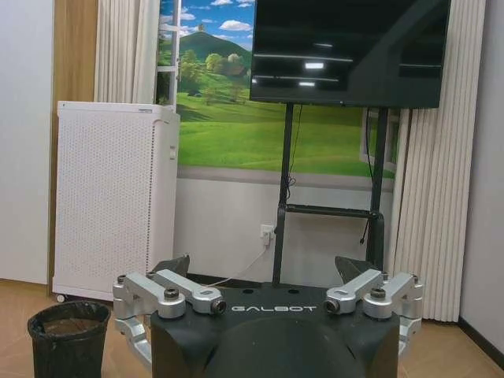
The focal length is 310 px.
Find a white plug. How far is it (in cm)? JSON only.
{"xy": [266, 235], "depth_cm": 193.4}
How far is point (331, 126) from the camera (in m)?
1.847
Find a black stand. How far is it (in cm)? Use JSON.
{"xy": [376, 224], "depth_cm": 161.7}
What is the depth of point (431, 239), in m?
1.657
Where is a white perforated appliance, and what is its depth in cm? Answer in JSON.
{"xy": [118, 149], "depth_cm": 152.2}
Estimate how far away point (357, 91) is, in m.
1.581
